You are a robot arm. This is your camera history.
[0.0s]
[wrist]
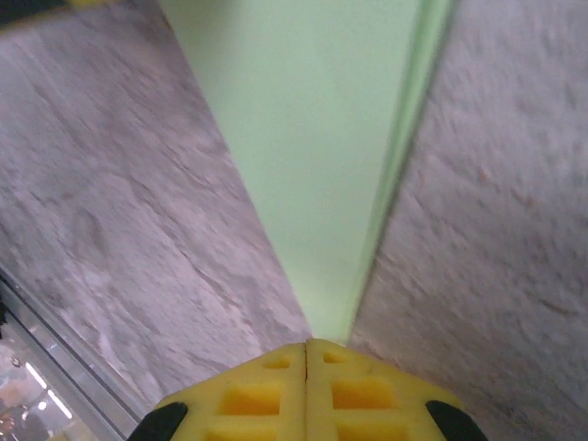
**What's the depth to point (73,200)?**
Close to 17.3 cm.

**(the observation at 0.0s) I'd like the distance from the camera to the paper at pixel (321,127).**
Depth: 7.7 cm.

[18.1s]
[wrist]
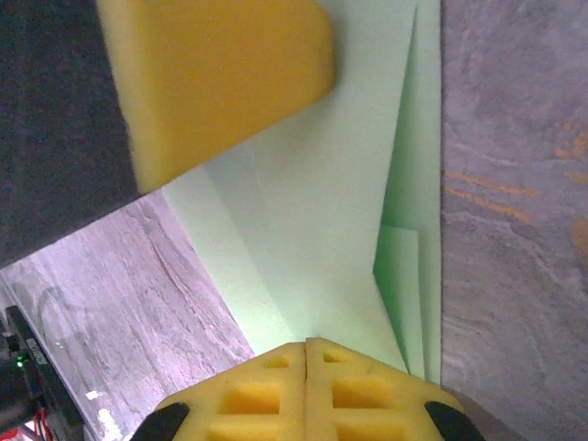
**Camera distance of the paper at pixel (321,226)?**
I'd estimate 8.6 cm.

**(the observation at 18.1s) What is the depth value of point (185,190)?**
Looks like 12.3 cm.

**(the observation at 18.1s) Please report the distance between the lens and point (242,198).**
10.4 cm or so.

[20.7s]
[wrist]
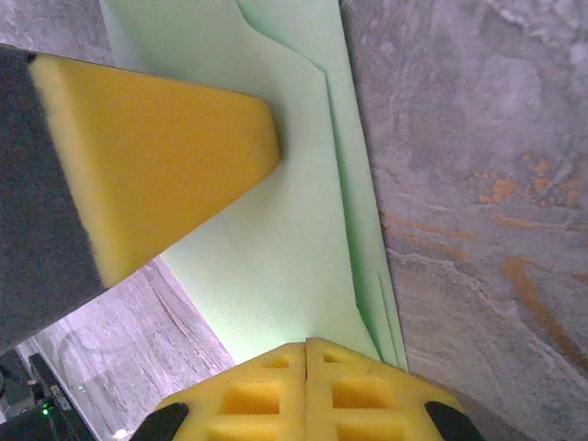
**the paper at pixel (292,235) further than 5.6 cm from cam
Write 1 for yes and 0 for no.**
1

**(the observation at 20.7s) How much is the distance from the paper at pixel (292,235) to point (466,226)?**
About 4.0 cm, straight-line.

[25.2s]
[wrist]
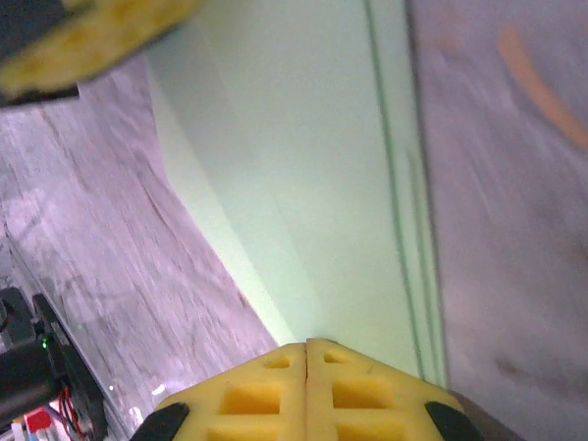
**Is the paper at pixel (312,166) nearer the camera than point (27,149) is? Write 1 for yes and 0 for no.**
1

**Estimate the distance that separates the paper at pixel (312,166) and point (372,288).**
2.8 cm

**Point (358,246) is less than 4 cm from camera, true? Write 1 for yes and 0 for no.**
0

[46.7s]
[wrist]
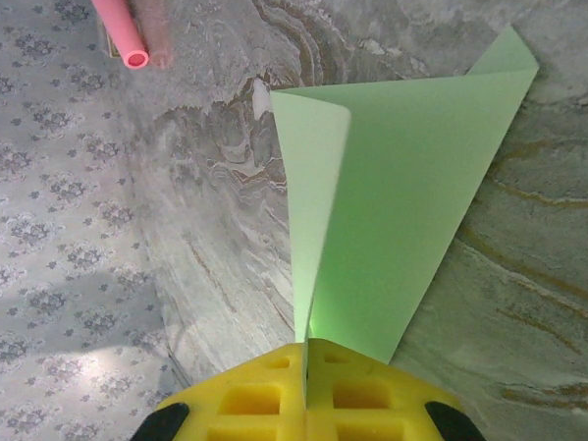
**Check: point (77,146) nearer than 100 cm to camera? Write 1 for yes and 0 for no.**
1

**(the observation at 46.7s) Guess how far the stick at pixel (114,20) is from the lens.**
Roughly 34.0 cm from the viewpoint.

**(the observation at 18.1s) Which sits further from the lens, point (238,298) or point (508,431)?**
Point (238,298) is deeper.

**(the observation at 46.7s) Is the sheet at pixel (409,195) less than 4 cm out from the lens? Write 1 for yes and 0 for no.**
0

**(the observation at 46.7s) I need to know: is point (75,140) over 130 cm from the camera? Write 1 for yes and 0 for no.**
0

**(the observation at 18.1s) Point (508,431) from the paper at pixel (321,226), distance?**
Estimated: 5.1 cm.

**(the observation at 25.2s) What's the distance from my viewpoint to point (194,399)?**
Approximately 6.6 cm.

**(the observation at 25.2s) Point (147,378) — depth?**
Depth: 20.9 cm.

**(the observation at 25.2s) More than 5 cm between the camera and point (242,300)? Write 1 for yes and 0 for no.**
1

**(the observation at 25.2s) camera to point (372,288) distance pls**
Maybe 7.7 cm.

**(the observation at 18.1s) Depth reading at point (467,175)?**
Somewhere near 6.1 cm.

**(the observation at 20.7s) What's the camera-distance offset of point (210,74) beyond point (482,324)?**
3.2 cm, approximately.

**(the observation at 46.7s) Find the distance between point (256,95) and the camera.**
It's about 17.8 cm away.

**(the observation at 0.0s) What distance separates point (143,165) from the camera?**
The depth is 13.2 cm.

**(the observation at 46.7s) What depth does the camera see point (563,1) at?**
Looks like 6.6 cm.

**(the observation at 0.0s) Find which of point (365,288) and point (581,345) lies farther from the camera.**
Point (365,288) is further away.

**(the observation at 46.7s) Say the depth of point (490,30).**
Roughly 7.8 cm.

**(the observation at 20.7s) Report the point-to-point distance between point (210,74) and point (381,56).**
About 4.8 cm apart.

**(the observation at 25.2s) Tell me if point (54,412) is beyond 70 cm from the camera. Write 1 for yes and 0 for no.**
0

